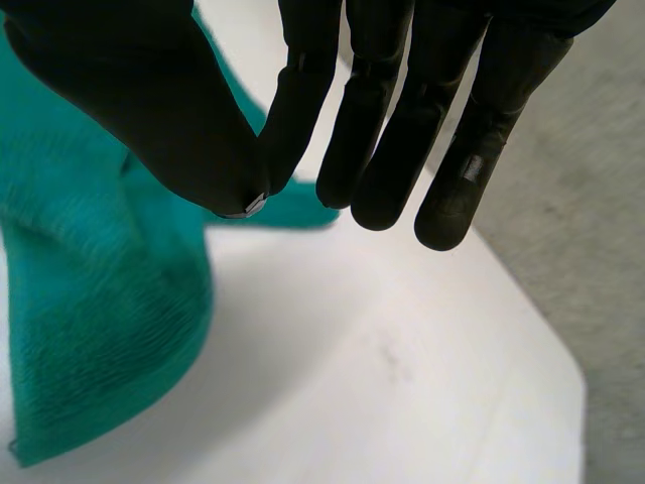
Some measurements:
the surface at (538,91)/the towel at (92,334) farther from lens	The surface at (538,91)
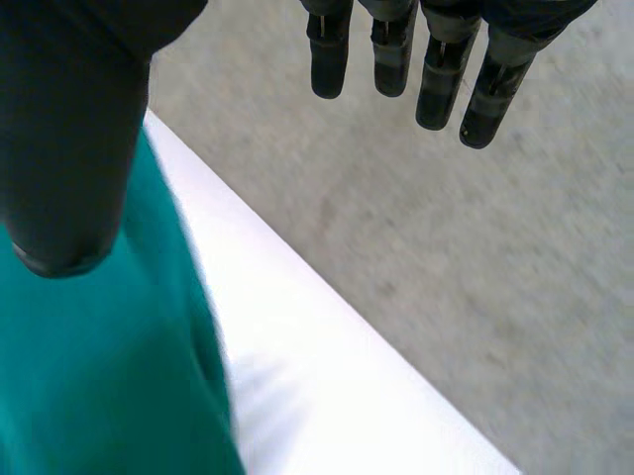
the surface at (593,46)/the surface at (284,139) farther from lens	The surface at (284,139)
